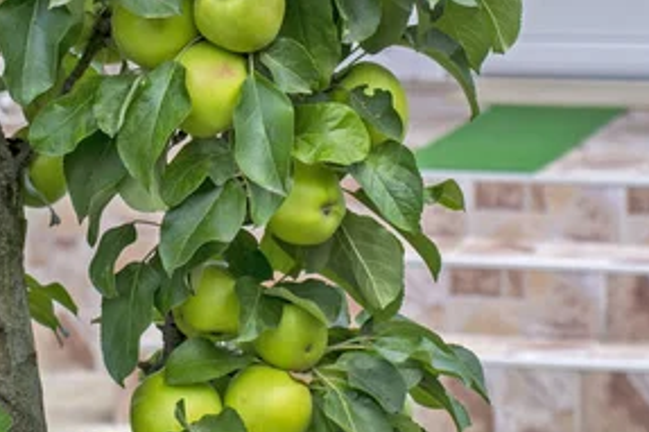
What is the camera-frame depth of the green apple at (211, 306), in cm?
305.6
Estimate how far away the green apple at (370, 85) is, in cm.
309.4
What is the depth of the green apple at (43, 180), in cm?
335.2
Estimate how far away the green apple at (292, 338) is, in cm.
304.7
